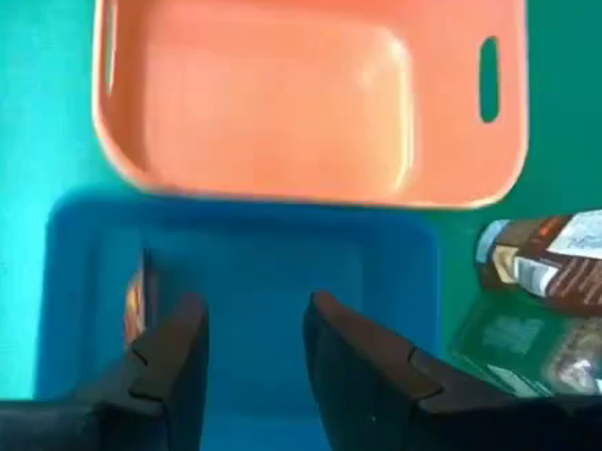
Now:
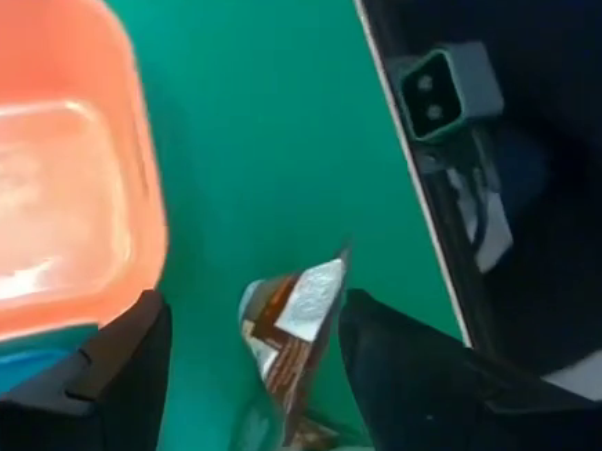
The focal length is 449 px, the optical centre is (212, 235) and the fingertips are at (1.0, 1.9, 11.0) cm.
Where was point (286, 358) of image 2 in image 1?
[572, 273]
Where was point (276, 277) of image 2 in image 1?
[532, 218]
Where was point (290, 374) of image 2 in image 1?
[585, 283]
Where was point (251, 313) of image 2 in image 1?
[510, 241]
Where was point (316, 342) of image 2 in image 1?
out of view
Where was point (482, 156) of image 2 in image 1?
out of view
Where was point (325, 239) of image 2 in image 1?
[560, 198]
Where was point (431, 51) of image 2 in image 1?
out of view
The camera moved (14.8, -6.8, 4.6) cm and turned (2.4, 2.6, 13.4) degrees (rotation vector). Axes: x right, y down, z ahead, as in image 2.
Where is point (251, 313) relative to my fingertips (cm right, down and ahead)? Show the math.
Same point in image 1: (510, 241)
Lens distortion: small
Without the rotation = (510, 241) rotated by (-2.4, -2.6, -13.4) degrees = (477, 194)
Disparity in x = 477 - 251 = 226 px
Pixels from centre = 477 - 212 = 265 px
Depth = (focal length × move right - pixels from centre × move ahead) / disparity = (449 × 14.8 - 265 × 4.6) / 226 = (6645.2 - 1219) / 226 = 5426.2 / 226 = 24.0 cm
Right of the camera = (x - centre x) × depth / focal length = (251 - 212) × 24.0 / 449 = 2.1 cm
Down from the camera = (y - centre y) × depth / focal length = (313 - 235) × 24.0 / 449 = 4.2 cm
From the fingertips = (right, down, depth) - fingertips = (2.1, 4.2, 24.0) - (1.0, 1.9, 11.0) = (1.1, 2.3, 13.0) cm
Between the fingers? no
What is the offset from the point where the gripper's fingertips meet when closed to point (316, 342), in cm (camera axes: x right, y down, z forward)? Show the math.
Same point in image 1: out of view, so can't triangulate
Depth ≈ 17.6 cm
Right of the camera = (x - centre x) × depth / focal length = (316 - 212) × 17.6 / 449 = 4.1 cm
Down from the camera = (y - centre y) × depth / focal length = (342 - 235) × 17.6 / 449 = 4.2 cm
From the fingertips = (right, down, depth) - fingertips = (4.1, 4.2, 17.6) - (1.0, 1.9, 11.0) = (3.1, 2.3, 6.6) cm
Between the fingers? no
